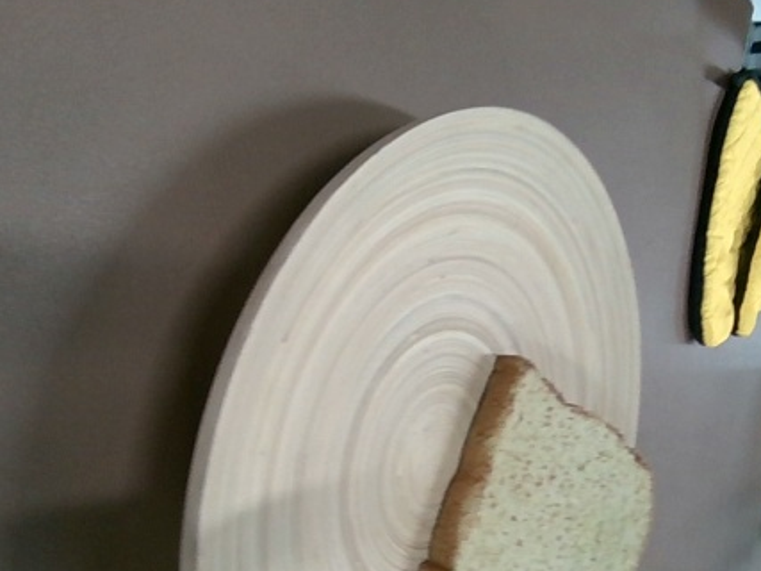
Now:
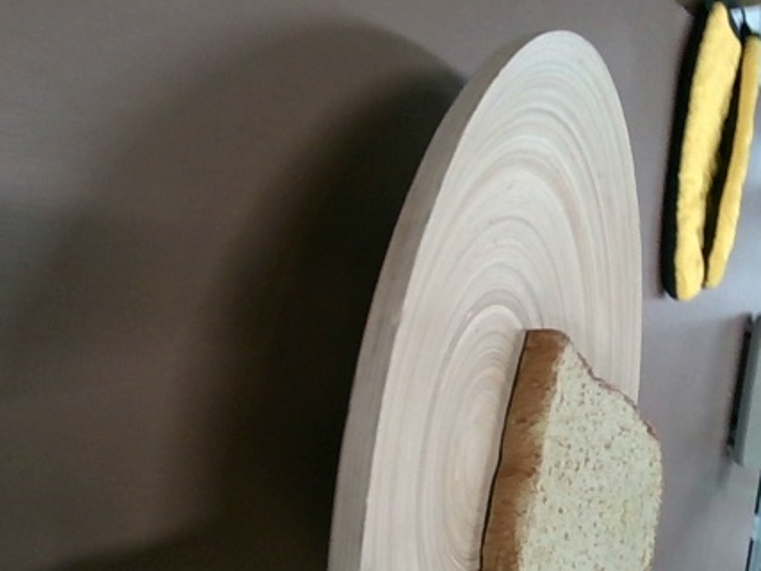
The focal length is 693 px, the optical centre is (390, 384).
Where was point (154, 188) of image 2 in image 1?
[229, 243]
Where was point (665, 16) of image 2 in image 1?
[691, 90]
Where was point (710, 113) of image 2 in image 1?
[741, 175]
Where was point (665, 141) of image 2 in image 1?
[694, 201]
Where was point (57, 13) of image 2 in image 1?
[174, 130]
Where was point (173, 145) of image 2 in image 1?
[245, 213]
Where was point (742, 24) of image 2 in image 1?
out of view
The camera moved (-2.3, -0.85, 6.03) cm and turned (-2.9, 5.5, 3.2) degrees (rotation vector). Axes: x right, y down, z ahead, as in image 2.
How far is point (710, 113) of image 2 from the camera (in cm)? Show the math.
In image 1: (741, 175)
Lens distortion: small
Without the rotation = (741, 175) rotated by (2.9, -5.5, -3.2) degrees = (654, 129)
Disparity in x = 654 - 710 = -56 px
Pixels from centre = 654 - 390 = 264 px
Depth = (focal length · move right - pixels from centre · move ahead) / disparity = (693 · (-2.3) - 264 · 6.03) / (-56) = (-1593.9 - 1591.92) / (-56) = -3185.82 / (-56) = 56.9 cm
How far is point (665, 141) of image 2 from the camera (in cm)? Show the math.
In image 1: (694, 201)
Lens distortion: small
Without the rotation = (694, 201) rotated by (2.9, -5.5, -3.2) degrees = (610, 156)
Disparity in x = 610 - 665 = -55 px
Pixels from centre = 610 - 390 = 220 px
Depth = (focal length · move right - pixels from centre · move ahead) / disparity = (693 · (-2.3) - 220 · 6.03) / (-55) = (-1593.9 - 1326.6) / (-55) = -2920.5 / (-55) = 53.1 cm
